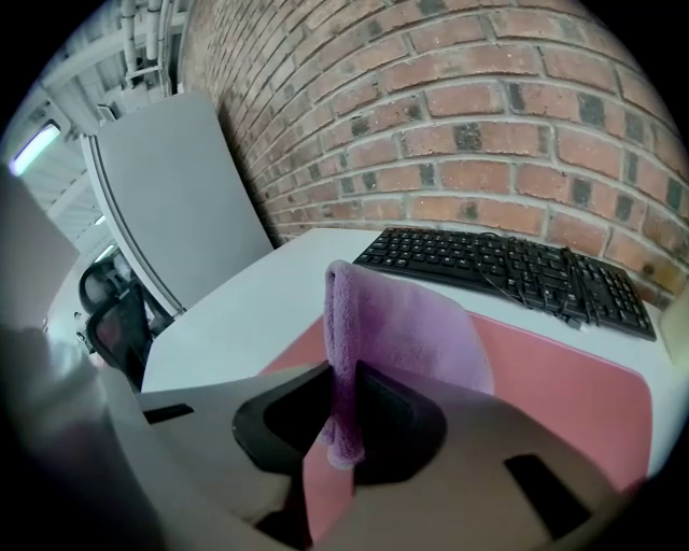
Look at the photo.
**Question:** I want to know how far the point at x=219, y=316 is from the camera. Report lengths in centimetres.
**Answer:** About 26.2 centimetres.

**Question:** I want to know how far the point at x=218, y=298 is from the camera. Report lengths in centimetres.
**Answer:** About 32.7 centimetres.

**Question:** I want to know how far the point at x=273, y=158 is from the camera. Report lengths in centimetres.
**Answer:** About 44.9 centimetres.

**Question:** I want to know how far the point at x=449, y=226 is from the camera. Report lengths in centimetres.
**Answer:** About 26.0 centimetres.

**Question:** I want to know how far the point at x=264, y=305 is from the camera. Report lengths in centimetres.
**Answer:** About 25.0 centimetres.

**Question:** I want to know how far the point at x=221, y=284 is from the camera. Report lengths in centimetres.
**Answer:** About 60.4 centimetres.

